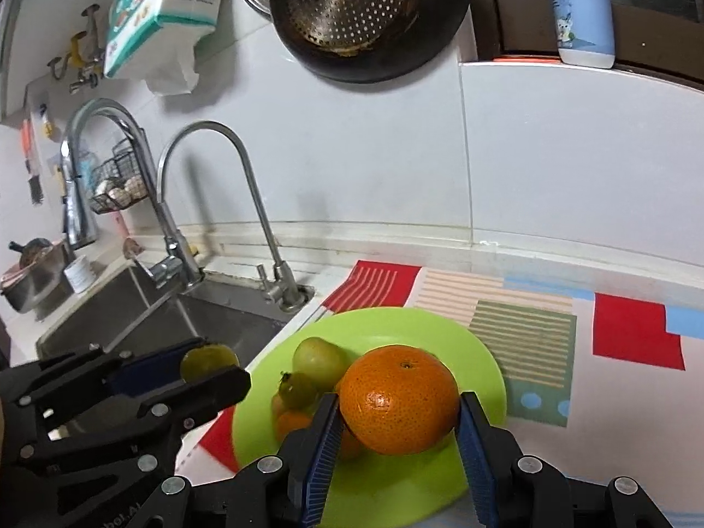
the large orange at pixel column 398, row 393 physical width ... 3.7 centimetres
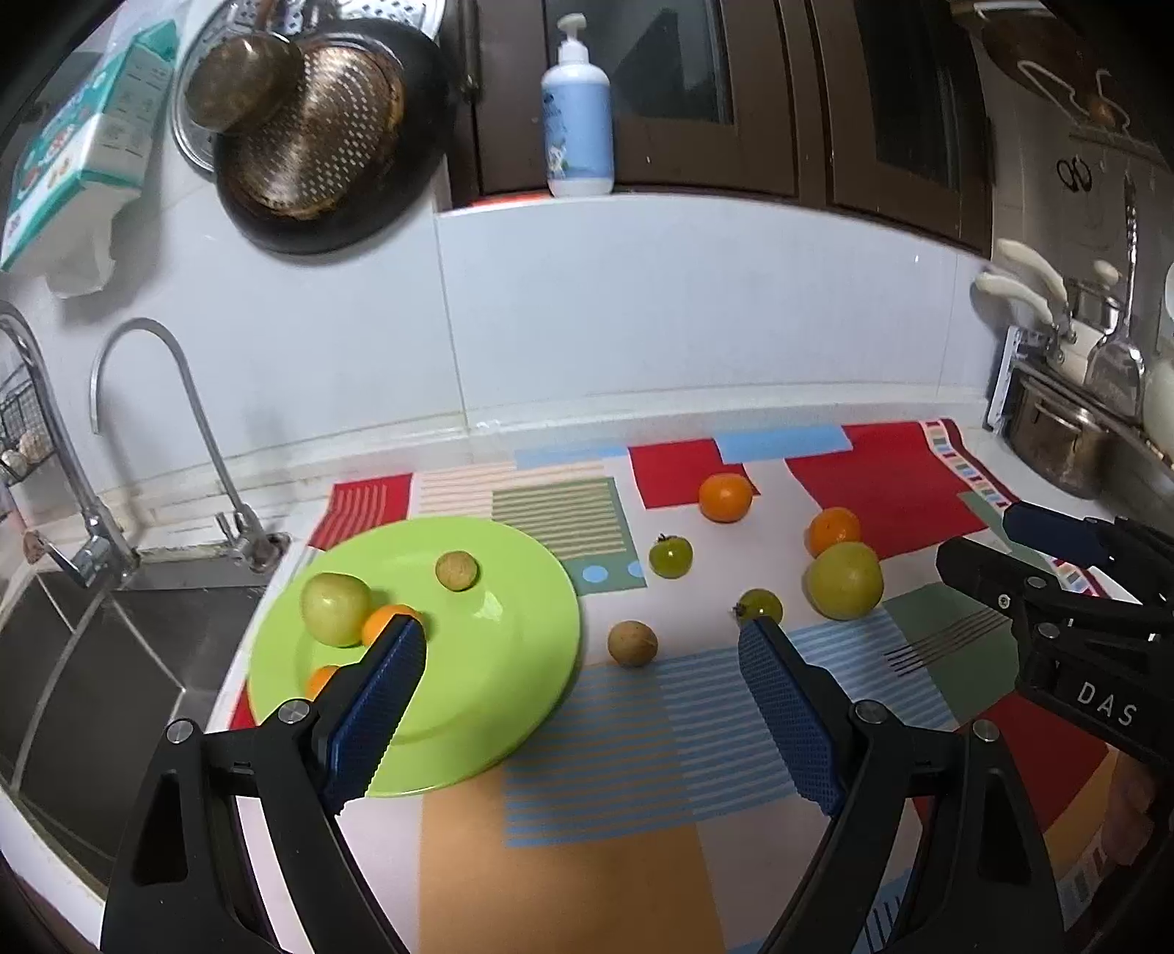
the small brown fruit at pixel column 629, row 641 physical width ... 2.7 centimetres
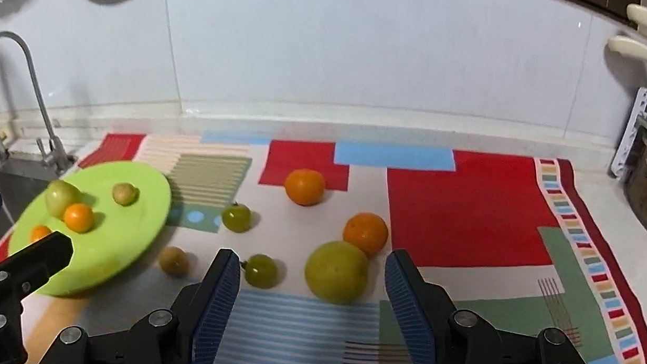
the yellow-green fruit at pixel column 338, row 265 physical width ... 4.7 centimetres
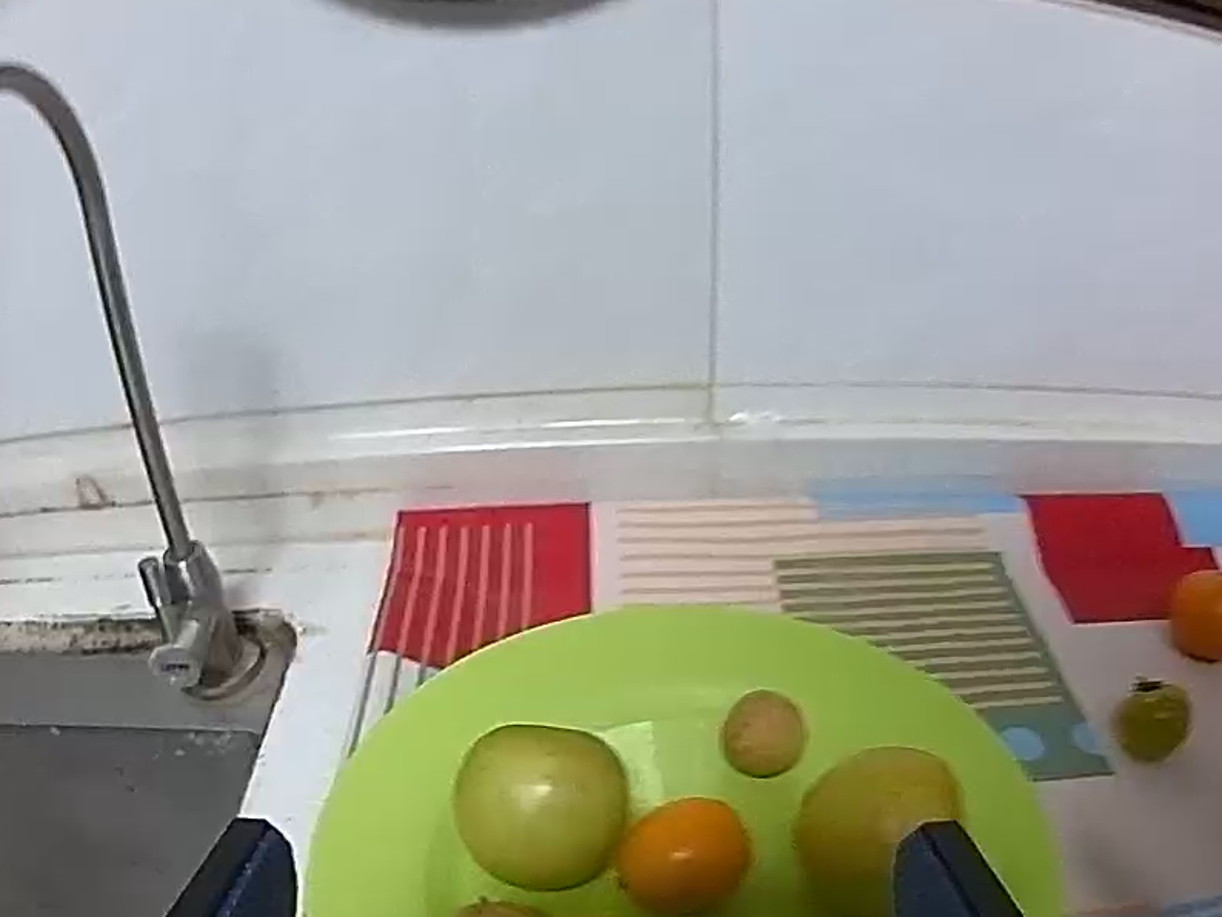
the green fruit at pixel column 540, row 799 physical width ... 4.8 centimetres
